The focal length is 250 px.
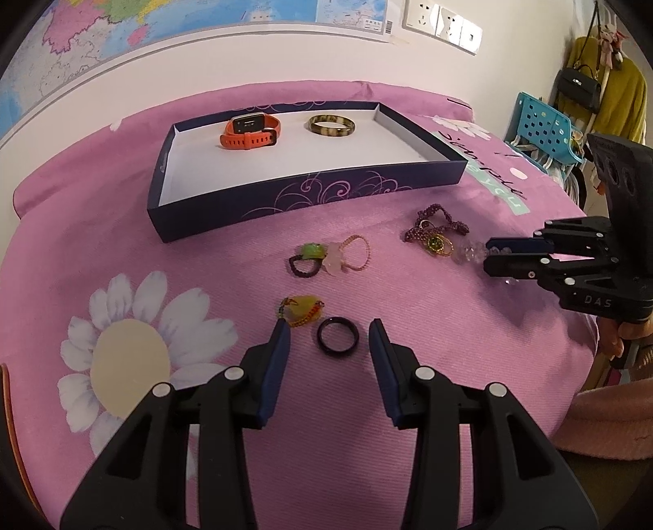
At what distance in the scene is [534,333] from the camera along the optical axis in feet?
0.45

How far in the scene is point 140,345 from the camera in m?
0.11

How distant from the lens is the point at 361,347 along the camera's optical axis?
0.13 metres

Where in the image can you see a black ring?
(338, 343)

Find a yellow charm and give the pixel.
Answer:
(301, 312)

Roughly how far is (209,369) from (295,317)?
0.178 feet

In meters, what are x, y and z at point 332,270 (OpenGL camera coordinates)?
(0.003, -0.004, -0.157)

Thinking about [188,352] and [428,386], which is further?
[188,352]

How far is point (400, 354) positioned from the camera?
3.52 inches

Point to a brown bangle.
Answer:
(332, 125)

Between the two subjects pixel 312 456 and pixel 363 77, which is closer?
pixel 312 456

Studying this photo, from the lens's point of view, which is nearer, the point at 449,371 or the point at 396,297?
the point at 449,371

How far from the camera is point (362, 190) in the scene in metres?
0.20

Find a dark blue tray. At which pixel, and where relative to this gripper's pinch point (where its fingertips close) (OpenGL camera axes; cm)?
(252, 210), offset (-5.4, 7.2, -4.1)

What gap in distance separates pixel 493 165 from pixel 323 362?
1.260 feet

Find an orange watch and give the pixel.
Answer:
(249, 133)

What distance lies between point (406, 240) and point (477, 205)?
119 millimetres

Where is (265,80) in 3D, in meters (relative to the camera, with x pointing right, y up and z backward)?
(-0.103, 0.298, -0.319)

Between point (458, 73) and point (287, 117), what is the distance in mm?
487

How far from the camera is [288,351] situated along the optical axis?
11.6cm

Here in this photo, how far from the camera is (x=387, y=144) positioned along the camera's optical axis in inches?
11.29

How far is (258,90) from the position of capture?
1.033 feet

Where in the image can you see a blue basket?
(542, 126)
